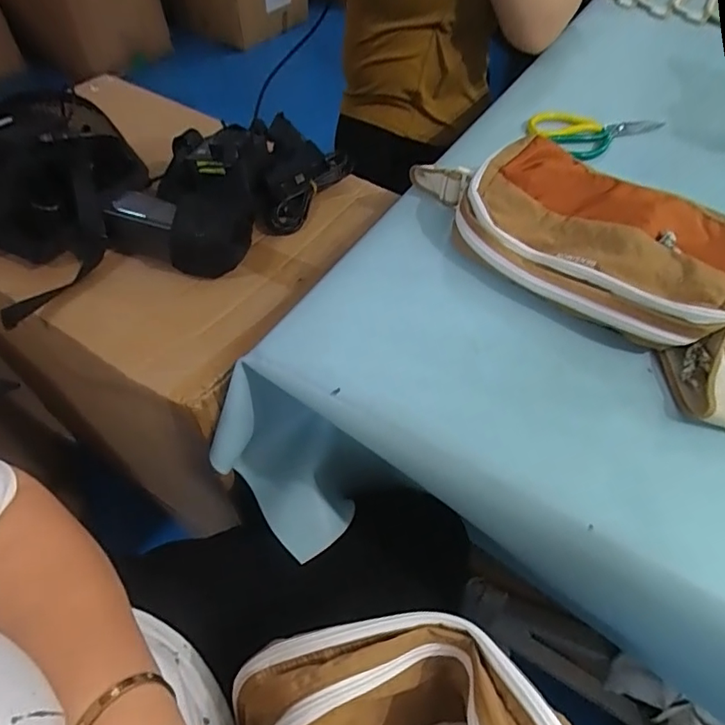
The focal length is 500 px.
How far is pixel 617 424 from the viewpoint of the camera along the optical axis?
0.403 metres

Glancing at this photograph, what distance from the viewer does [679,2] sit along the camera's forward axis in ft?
3.205

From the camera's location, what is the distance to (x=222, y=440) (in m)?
0.483

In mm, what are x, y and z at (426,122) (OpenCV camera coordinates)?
(106, -397, 823)

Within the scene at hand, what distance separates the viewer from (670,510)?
0.361 m

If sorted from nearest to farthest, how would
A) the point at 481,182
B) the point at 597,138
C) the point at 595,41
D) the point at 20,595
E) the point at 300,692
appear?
the point at 20,595
the point at 300,692
the point at 481,182
the point at 597,138
the point at 595,41

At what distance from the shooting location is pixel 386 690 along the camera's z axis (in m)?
0.334

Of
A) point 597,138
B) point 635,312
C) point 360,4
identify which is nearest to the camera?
point 635,312

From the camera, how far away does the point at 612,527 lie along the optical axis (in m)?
0.350

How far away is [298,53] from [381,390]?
80.3cm

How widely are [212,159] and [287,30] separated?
1711 millimetres

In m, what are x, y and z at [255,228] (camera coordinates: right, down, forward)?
(-0.128, -0.161, 0.600)

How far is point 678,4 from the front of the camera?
976 mm

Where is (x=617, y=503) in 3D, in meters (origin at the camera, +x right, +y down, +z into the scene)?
(0.186, 0.103, 0.363)

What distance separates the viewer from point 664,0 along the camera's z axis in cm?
98.8

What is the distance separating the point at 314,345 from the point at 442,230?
0.205m

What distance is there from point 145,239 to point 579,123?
0.571 metres

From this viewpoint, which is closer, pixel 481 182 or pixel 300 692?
pixel 300 692

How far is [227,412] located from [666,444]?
375 millimetres

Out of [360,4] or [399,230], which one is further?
[360,4]

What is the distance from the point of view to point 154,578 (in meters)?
0.465

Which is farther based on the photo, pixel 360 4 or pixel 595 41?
pixel 595 41

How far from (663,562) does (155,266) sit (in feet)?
1.829
